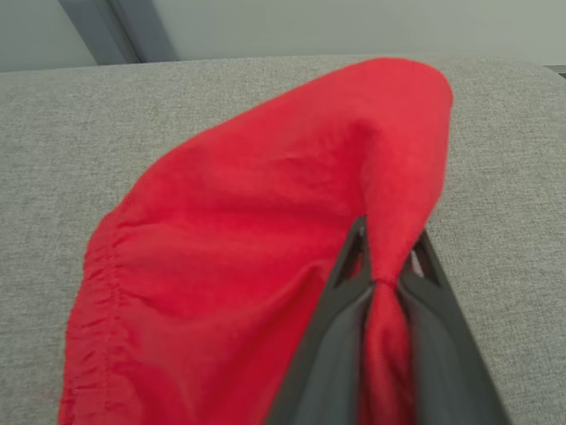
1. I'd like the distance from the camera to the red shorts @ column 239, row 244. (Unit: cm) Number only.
16.4
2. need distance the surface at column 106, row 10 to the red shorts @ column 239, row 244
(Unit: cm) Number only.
48.5
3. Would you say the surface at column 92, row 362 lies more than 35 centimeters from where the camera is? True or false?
False.
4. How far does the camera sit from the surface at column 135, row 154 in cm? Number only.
23.6
